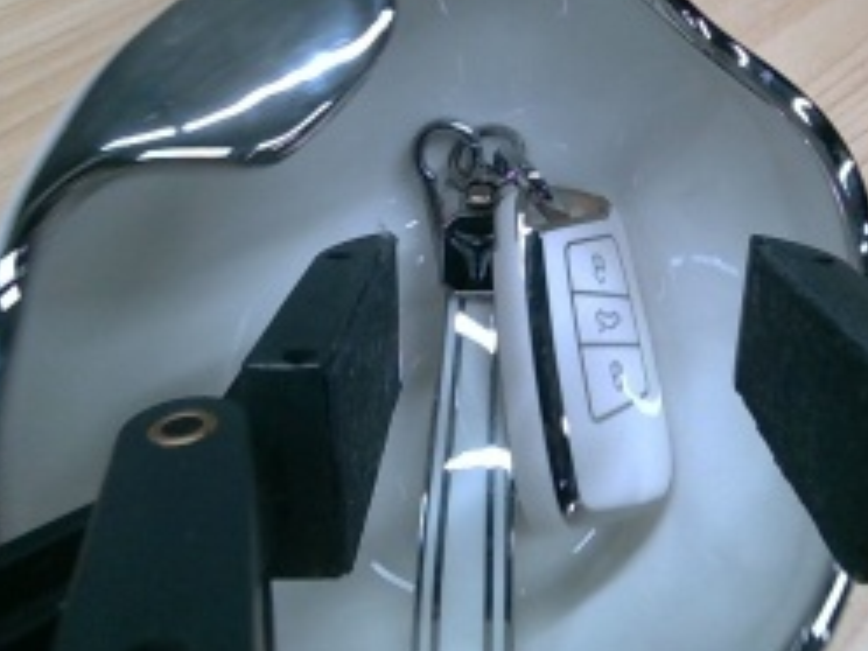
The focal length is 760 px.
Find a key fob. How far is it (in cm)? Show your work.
Position in the image: (575, 365)
Opposite edges: (551, 190), (600, 519)
Size in the image = √((600 − 551)² + (519 − 190)²) = 333 px
True size ≈ 6.2 cm
Depth = focal length × true size ÷ size in the image = 760 × 6.2 ÷ 333 = 14.2 cm
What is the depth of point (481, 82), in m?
0.15
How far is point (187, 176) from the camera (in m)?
0.09
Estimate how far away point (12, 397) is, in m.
0.08
